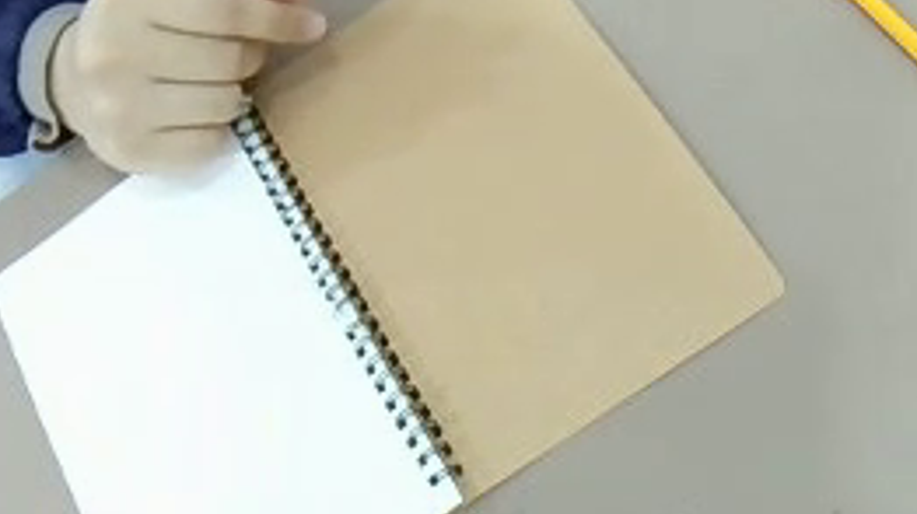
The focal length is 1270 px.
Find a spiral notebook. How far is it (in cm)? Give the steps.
Position in the image: (530, 211)
Endpoints: (72, 491), (648, 105)
Apparent size = sqrt((648 - 72)^2 + (491 - 105)^2) = 693 px
Real size ≈ 27.5 cm
Depth = focal length * real size / apparent size = 1270 * 27.5 / 693 = 50.4 cm
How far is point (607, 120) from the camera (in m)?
0.474
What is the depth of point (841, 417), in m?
0.426
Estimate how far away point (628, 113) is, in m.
0.472
